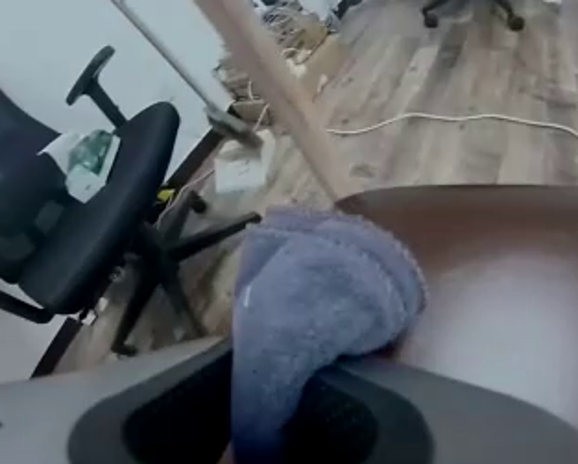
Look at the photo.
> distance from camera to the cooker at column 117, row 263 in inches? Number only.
no cooker in this image
> camera to the spot at column 346, row 32 distance pls
In inches, please. Number only.
55.1
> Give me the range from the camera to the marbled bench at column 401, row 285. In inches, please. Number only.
can't see any marbled bench
> Which of the two, the spot at column 274, row 165 or the spot at column 396, row 224, is further from the camera?
spot at column 274, row 165
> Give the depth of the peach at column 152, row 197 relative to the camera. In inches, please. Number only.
can't see any peach
